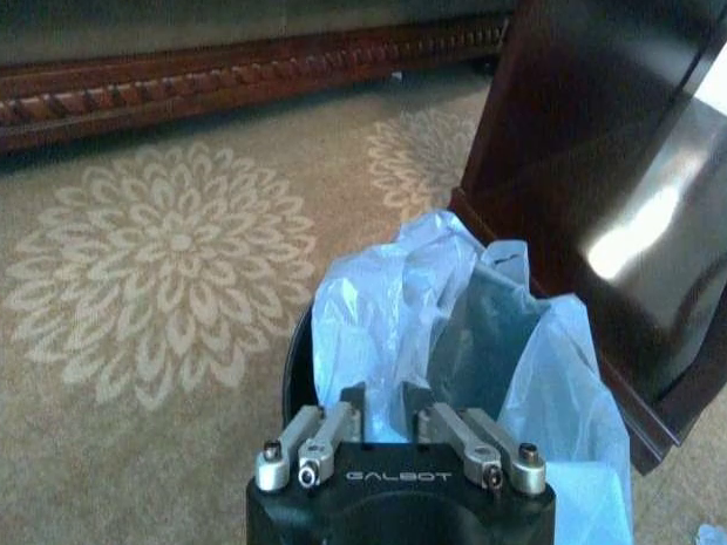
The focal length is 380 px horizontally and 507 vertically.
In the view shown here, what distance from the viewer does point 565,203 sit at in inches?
22.14

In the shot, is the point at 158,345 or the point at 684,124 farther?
the point at 158,345

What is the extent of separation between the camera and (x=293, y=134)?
0.843m

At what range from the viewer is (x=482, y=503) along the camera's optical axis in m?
0.113

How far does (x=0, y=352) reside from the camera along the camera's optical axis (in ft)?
1.568

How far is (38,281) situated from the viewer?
539 mm

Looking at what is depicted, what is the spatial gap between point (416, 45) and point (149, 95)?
23.77 inches

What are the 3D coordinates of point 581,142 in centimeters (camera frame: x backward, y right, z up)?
(-52.7, 30.4, 13.6)

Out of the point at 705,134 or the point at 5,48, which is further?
the point at 5,48

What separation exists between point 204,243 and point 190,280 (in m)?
0.065

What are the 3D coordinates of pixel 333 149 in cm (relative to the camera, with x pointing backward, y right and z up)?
(-84.0, -6.5, 20.3)

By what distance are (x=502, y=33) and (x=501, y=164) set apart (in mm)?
643

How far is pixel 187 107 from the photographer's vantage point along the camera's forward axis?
67.4 cm

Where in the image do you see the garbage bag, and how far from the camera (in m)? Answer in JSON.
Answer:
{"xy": [392, 317], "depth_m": 0.252}

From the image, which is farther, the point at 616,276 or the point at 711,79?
the point at 616,276

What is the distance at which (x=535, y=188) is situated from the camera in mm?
595

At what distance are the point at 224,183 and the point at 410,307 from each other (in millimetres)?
560

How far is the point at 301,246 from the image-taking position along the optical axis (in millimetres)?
669
